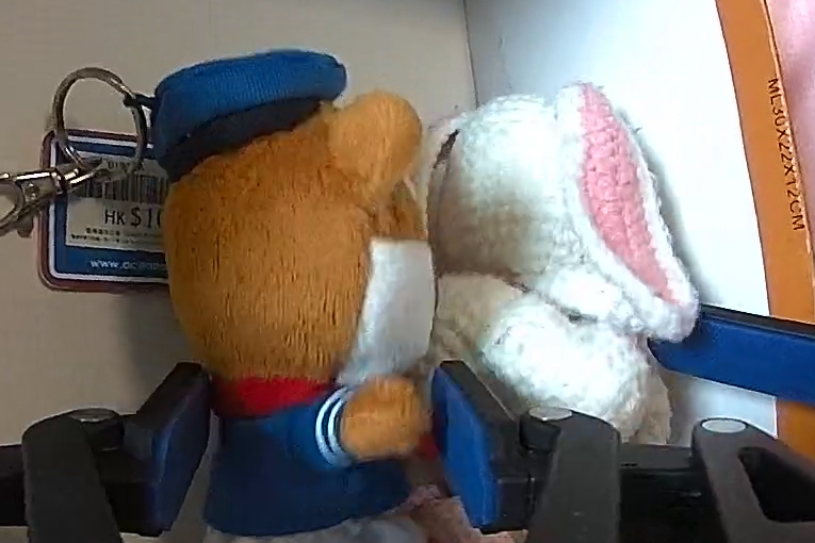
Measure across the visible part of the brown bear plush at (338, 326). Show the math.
Physical span ≈ 4.5 cm
Edges: (192, 342), (431, 317)
Span in the image = √((431 − 192)² + (342 − 317)²) = 240 px
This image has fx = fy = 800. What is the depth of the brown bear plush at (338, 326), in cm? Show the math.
Distance = focal length × physical span ÷ span in the image = 800 × 4.5 ÷ 240 = 15.0 cm
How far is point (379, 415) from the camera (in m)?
0.132
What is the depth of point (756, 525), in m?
0.066
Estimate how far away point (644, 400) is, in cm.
17.0
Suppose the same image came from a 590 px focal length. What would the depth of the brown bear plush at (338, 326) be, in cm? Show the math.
Distance = focal length × physical span ÷ span in the image = 590 × 4.5 ÷ 240 = 11.1 cm
